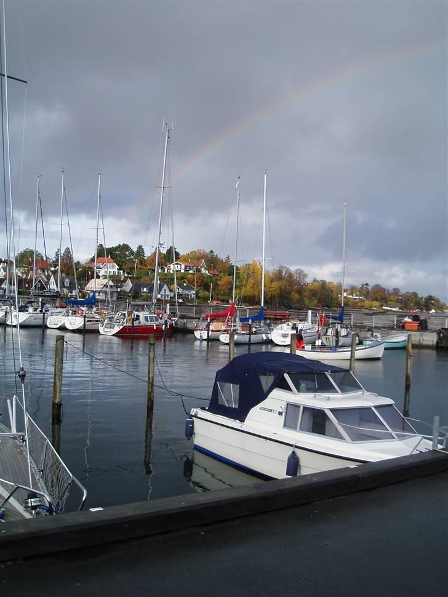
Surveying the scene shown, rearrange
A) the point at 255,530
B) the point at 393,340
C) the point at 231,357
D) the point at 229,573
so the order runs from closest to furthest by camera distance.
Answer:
the point at 229,573 < the point at 255,530 < the point at 231,357 < the point at 393,340

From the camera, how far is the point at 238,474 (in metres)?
15.7

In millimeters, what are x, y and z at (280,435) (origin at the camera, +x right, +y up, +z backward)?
(1577, -3835, -14258)

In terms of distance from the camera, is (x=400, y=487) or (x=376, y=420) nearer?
(x=400, y=487)

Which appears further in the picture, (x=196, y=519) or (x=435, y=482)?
(x=435, y=482)

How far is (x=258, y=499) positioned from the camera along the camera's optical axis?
6.84m

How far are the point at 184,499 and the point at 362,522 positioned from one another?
2.43 meters

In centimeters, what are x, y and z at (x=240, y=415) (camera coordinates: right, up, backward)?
(51, -363, -1584)

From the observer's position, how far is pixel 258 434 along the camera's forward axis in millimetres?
14805

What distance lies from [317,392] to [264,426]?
1.86 metres

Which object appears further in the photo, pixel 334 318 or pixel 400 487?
pixel 334 318

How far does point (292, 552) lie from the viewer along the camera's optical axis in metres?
5.93

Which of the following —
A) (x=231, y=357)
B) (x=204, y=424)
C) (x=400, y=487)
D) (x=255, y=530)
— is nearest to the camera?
(x=255, y=530)

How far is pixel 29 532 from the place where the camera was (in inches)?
213

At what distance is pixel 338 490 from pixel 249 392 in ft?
27.3

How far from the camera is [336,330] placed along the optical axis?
56.1 m

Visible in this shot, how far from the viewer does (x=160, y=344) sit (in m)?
60.5

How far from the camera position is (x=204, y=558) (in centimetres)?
567

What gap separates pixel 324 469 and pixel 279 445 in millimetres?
1540

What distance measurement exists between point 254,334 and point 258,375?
1918 inches

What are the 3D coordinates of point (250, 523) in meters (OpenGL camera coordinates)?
(0.34, -2.91, -6.59)

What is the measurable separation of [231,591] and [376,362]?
50.3 m

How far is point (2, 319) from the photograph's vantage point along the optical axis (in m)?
74.2
